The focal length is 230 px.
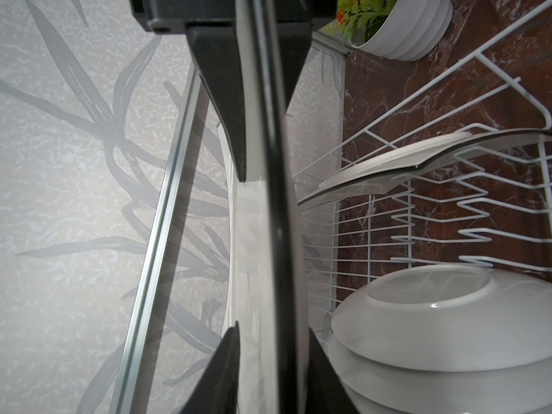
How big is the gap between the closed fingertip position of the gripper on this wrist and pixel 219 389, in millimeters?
34

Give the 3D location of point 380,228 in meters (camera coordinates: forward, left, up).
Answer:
(0.434, -0.192, -0.037)

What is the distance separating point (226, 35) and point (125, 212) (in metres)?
0.44

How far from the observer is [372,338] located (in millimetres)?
196

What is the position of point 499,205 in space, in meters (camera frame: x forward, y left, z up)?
(0.277, -0.259, 0.002)

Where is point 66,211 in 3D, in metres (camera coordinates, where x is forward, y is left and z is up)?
(0.405, 0.375, -0.008)

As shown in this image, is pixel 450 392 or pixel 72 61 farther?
pixel 72 61

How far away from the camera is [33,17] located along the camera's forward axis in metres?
0.44

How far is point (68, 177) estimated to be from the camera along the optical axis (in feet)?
1.36

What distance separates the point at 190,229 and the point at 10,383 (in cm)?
33.4

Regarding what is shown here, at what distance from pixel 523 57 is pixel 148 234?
608mm

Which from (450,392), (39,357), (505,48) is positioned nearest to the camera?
(450,392)

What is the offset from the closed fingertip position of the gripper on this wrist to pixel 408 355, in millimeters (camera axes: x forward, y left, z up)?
(77, -99, -50)

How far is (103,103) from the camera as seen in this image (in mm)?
459

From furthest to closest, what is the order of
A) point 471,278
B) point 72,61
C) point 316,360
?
point 72,61 → point 471,278 → point 316,360

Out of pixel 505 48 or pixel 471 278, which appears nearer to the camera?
pixel 471 278

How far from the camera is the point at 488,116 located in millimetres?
308

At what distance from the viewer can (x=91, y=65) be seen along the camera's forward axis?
0.46m

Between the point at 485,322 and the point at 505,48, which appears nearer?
the point at 485,322

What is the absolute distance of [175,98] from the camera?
517mm

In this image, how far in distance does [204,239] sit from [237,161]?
1.276 ft

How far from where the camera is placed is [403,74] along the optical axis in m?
0.46

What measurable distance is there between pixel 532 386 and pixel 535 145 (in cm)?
23.9

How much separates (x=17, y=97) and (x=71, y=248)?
275 millimetres

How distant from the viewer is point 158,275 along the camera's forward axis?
0.40m

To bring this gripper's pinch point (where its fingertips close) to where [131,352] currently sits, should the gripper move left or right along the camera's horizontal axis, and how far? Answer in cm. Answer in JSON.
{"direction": "left", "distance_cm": 23.2}

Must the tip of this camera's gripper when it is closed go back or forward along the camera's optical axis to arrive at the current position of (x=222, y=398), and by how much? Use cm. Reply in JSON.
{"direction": "back", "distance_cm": 3.3}
